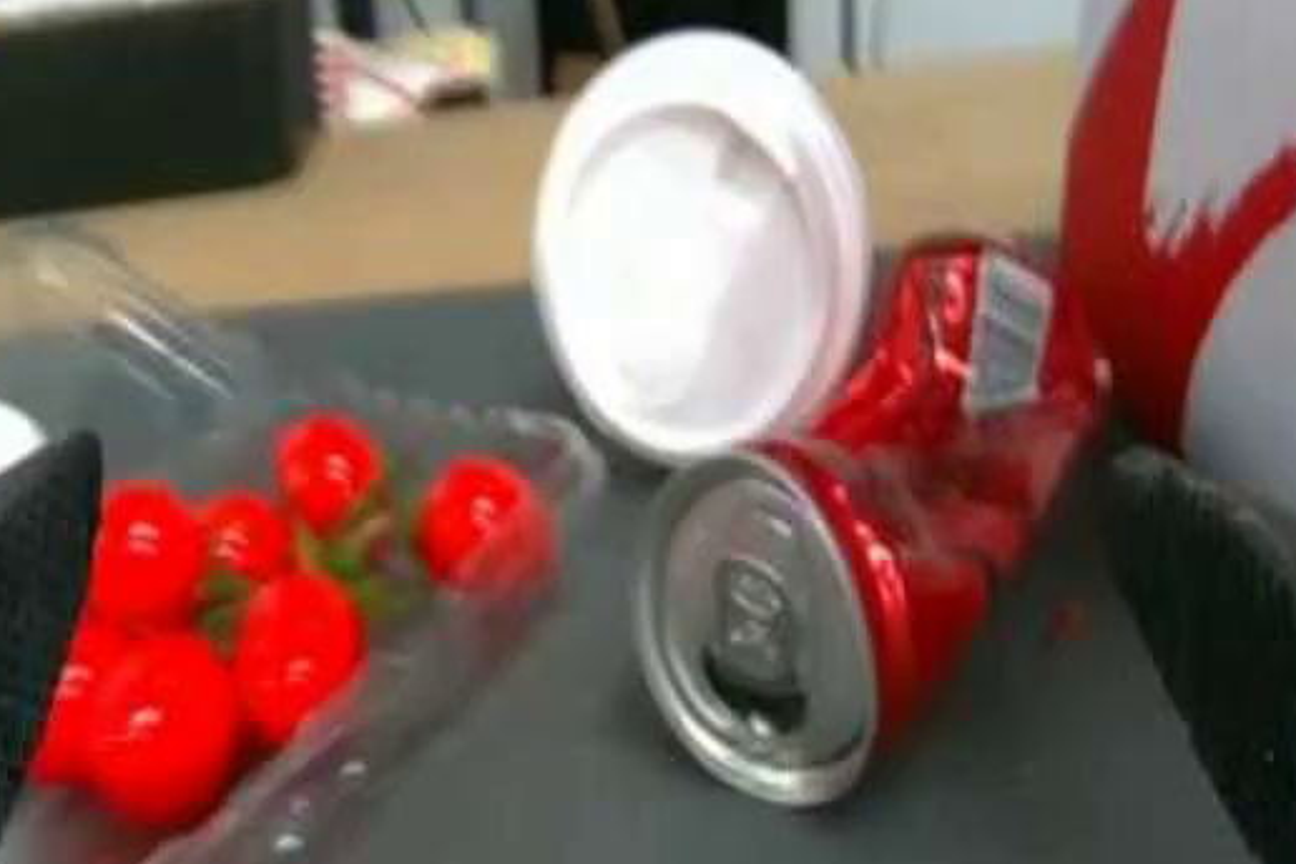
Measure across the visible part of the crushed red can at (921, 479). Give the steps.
Actual span ~ 13.0 cm
Edges: (669, 721), (1083, 325)
Span in pixels = sqrt((1083 - 669)**2 + (721 - 325)**2) = 573 px
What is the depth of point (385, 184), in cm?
61.4
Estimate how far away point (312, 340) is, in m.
0.456
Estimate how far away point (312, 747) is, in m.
0.257
